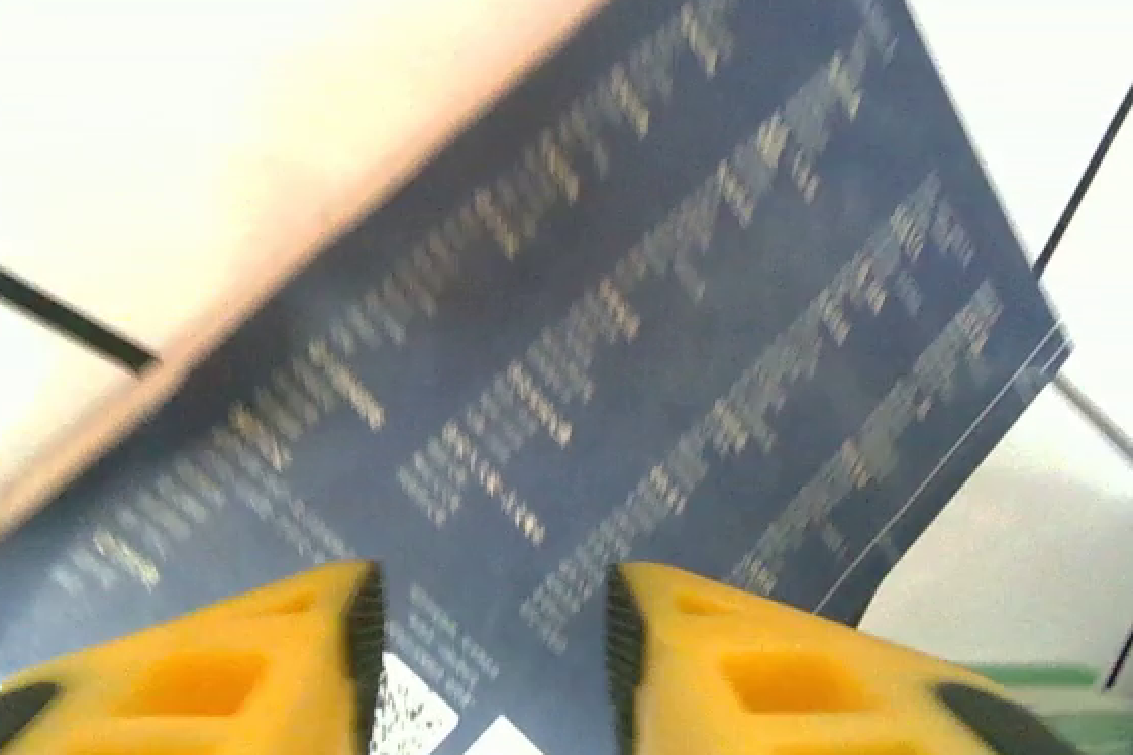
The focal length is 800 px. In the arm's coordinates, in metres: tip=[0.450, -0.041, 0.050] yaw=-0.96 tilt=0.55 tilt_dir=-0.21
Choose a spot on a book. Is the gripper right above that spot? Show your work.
Book: pixel (703, 313)
Going straight down, the gripper lands at: (409, 514)
Error right in the picture ≈ 0.054 m
Error up in the picture ≈ 0.028 m
Picture right, in the arm's axes = (cos(yaw), sin(yaw)) = (cos(-0.96), sin(-0.96)) = (0.574, -0.819)
Picture up, in the arm's axes = (-sin(yaw), cos(yaw)) = (0.819, 0.574)
Move = error right × picture right + error up × picture up = 0.054 × (0.574, -0.819) + 0.028 × (0.819, 0.574) = (0.054, -0.028) m
Target = tip + move = (0.450, -0.041) + (0.054, -0.028) = (0.504, -0.069) m
Distance to move = √(0.054² + (-0.028)²) = 0.061 m
Lined up (within 0.02 m)? 0.061 ≥ 0.02, so no
